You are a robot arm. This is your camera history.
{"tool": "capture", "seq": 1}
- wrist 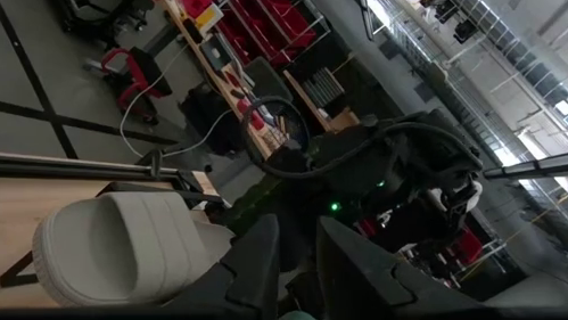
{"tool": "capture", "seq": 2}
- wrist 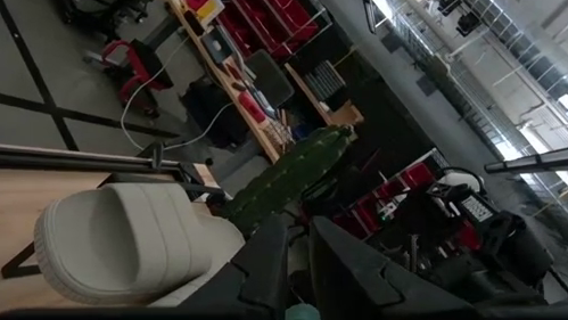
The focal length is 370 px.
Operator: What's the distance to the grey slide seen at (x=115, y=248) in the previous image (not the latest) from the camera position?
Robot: About 0.28 m.
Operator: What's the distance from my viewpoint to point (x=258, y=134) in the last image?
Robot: About 2.14 m.
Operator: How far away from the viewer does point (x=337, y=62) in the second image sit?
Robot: About 4.99 m.
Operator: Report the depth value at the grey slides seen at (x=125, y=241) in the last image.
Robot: About 0.27 m.
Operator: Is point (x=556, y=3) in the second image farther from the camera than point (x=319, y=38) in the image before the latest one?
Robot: Nope.
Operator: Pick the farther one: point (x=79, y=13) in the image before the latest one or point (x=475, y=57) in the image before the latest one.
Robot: Point (x=475, y=57) in the image before the latest one.
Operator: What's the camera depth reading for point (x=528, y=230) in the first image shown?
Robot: About 4.32 m.
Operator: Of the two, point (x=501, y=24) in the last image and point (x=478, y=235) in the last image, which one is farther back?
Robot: Point (x=501, y=24) in the last image.
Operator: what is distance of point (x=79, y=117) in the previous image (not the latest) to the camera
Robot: About 2.25 m.
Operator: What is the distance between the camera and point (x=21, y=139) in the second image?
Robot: About 1.69 m.
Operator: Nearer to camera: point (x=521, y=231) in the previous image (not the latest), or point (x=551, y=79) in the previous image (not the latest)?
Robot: Point (x=551, y=79) in the previous image (not the latest).
